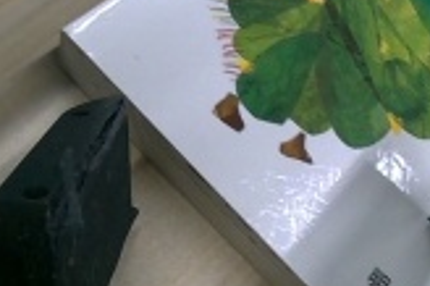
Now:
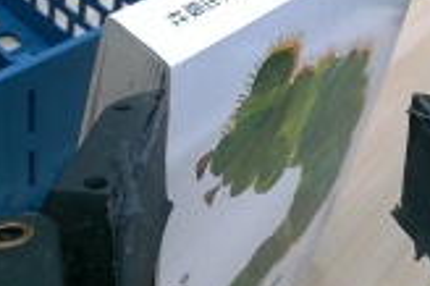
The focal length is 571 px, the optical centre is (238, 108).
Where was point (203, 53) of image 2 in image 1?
moved
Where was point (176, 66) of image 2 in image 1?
moved
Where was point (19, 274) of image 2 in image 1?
on the gripper
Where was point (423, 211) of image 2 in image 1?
on the gripper
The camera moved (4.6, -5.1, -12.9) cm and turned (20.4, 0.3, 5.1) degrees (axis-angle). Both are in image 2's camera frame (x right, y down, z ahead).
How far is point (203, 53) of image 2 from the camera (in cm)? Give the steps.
Match in image 1: it moved, so can't triangulate
Depth ~ 9.3 cm
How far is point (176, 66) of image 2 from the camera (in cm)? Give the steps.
Match in image 1: it moved, so can't triangulate
Depth ~ 8.9 cm
